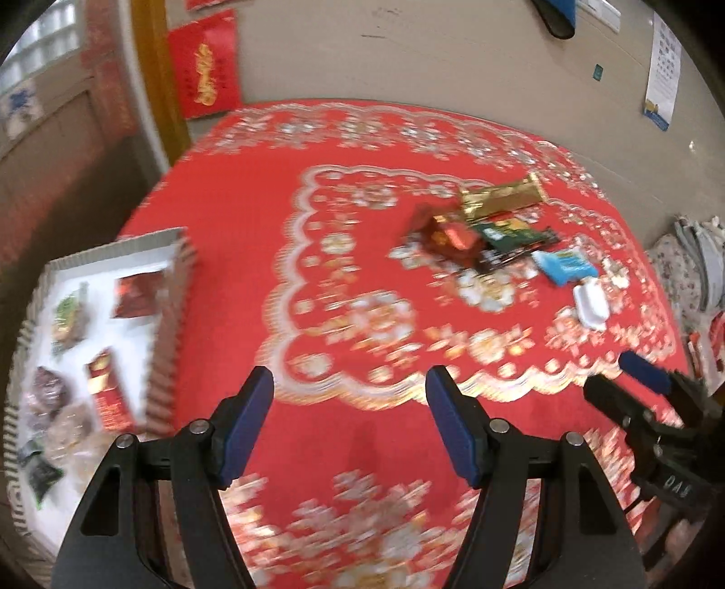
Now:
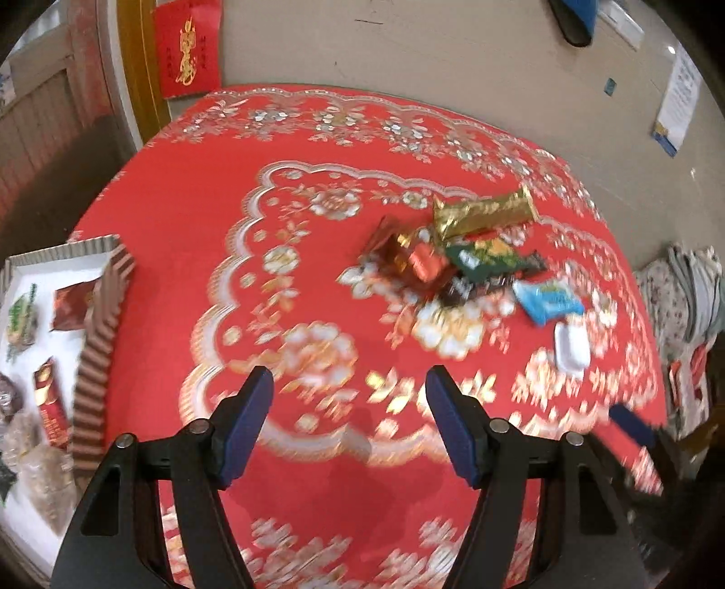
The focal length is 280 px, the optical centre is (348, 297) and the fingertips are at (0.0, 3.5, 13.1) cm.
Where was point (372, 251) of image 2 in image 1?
[415, 232]
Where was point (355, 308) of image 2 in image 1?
[408, 277]
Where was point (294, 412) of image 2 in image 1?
[366, 365]
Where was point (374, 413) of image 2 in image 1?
[436, 361]
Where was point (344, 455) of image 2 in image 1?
[414, 398]
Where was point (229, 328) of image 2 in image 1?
[299, 301]
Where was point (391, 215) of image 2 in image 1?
[425, 203]
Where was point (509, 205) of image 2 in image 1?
[520, 188]
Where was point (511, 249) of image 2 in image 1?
[528, 226]
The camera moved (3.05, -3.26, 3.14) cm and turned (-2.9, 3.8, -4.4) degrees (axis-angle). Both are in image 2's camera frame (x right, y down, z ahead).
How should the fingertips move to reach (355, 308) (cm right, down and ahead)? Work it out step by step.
Same point in image 1: (408, 277)
Lens distortion: small
With the camera's turn undone = (408, 277) rotated by (2.9, -3.8, 4.4) degrees = (391, 267)
Parallax in y = 267 - 308 = -41 px
Pixels from centre = 267 - 297 = -30 px
Depth = (focal length * move down - pixels from centre * move ahead) / parallax = (280 * (-3.26) - (-30) * 3.14) / (-41) = (-912.8 - (-94.2)) / (-41) = -818.6 / (-41) = 20.0 cm
Right of the camera = (x - centre x) * depth / focal length = (355 - 348) * 20.0 / 280 = 0.5 cm
Down from the camera = (y - centre y) * depth / focal length = (308 - 297) * 20.0 / 280 = 0.8 cm
From the fingertips = (right, down, depth) - fingertips = (0.5, 0.8, 20.0) - (0.0, 3.5, 13.1) = (0.5, -2.7, 6.9) cm
Would the fingertips close on that exact spot? no
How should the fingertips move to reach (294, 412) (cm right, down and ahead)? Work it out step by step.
Same point in image 1: (366, 365)
Lens distortion: too large to triangulate
Estimated depth ~ 15.9 cm
Right of the camera ~ -3.3 cm
Down from the camera ~ 7.0 cm
From the fingertips = (right, down, depth) - fingertips = (-3.3, 7.0, 15.9) - (0.0, 3.5, 13.1) = (-3.3, 3.5, 2.8) cm
Would the fingertips close on that exact spot? no
